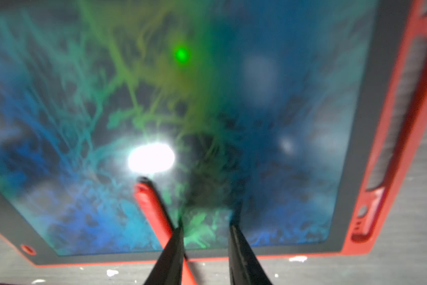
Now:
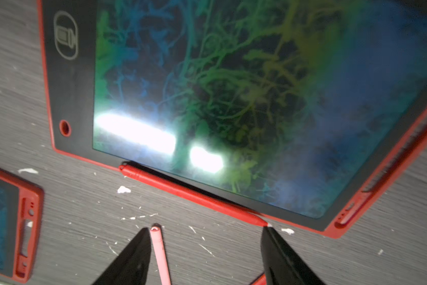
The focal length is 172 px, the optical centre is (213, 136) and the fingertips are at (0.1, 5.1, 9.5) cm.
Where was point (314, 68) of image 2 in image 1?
[190, 94]
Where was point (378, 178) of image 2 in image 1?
[384, 166]
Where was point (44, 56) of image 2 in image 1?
out of view
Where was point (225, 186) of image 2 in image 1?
[191, 245]
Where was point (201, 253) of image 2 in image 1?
out of view
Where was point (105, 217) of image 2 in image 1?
out of view
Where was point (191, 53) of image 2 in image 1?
[61, 149]
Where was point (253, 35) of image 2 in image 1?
[99, 101]
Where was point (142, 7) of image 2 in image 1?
out of view
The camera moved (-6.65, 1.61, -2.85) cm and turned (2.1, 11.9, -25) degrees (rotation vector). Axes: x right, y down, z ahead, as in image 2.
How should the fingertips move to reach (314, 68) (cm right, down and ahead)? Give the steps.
Match in image 1: (190, 94)
Lens distortion: small
With the camera's turn undone = (190, 94) rotated by (-2.1, -11.9, 25) degrees = (173, 85)
Disparity in x = 173 - 314 = -141 px
Pixels from centre = 173 - 213 = -40 px
Depth = (focal length × move right - pixels from centre × move ahead) / disparity = (172 × (-6.65) - (-40) × (-2.85)) / (-141) = (-1143.8 - 114) / (-141) = -1257.8 / (-141) = 8.9 cm
Right of the camera ≈ 5.2 cm
Down from the camera ≈ -3.3 cm
Offset = (right, down, depth) - fingertips = (5.2, -3.3, 8.9) - (0.1, 5.1, 9.5) = (5.1, -8.4, -0.6) cm
Between the fingers? no
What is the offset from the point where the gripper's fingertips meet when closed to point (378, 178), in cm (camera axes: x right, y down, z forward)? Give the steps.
Match in image 1: (384, 166)
Lens distortion: small
With the camera's turn undone = (384, 166) rotated by (-2.1, -11.9, 25) degrees = (302, 221)
Disparity in x = 302 - 378 = -76 px
Pixels from centre = 302 - 213 = 89 px
Depth = (focal length × move right - pixels from centre × move ahead) / disparity = (172 × (-6.65) - 89 × (-2.85)) / (-76) = (-1143.8 - (-253.65)) / (-76) = -890.15 / (-76) = 11.7 cm
Right of the camera ≈ 11.3 cm
Down from the camera ≈ 2.7 cm
Offset = (right, down, depth) - fingertips = (11.3, 2.7, 11.7) - (0.1, 5.1, 9.5) = (11.2, -2.4, 2.2) cm
Between the fingers? no
